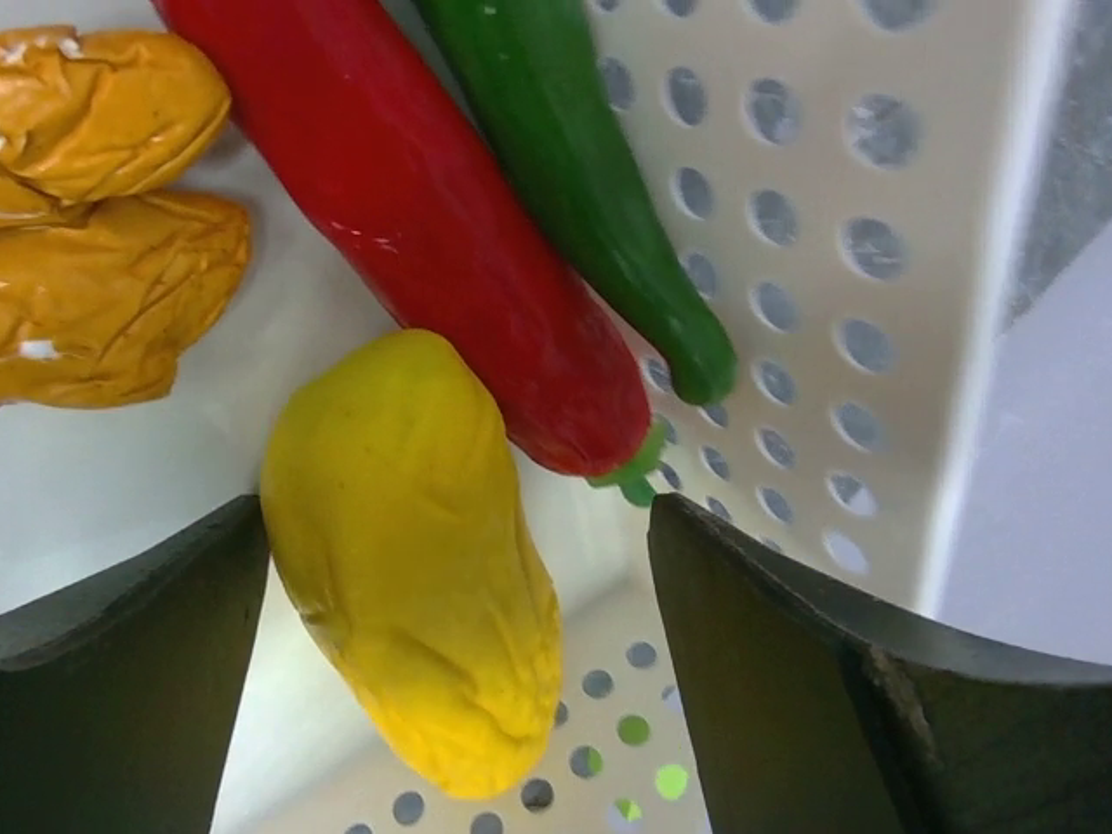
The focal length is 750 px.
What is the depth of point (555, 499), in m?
0.190
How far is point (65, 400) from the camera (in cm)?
10.4
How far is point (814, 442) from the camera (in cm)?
11.7
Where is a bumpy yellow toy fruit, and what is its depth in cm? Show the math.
Pixel: (416, 577)
Opposite edges: (297, 608), (530, 538)
Size in pixels = √((530 − 297)² + (608 − 538)²) = 243 px
Physical size ≈ 4.2 cm
Distance = focal length × physical size ÷ size in pixels = 750 × 4.2 ÷ 243 = 13.0 cm
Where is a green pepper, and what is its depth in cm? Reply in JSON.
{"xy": [516, 44], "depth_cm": 10.7}
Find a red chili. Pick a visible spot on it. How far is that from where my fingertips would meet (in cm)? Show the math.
Where the fingertips would meet: pixel (457, 504), depth ≈ 15.0 cm
Red chili: pixel (379, 157), depth ≈ 10.7 cm
Forward = object depth − fingertip depth = 10.7 − 15.0 = -4.3 cm
Right of the fingertips ≈ -1.1 cm
Down from the fingertips ≈ -5.4 cm
Straight-line distance = √(forward² + right² + down²) = √((-4.3)² + (-1.1)² + (-5.4)²) = 7.0 cm
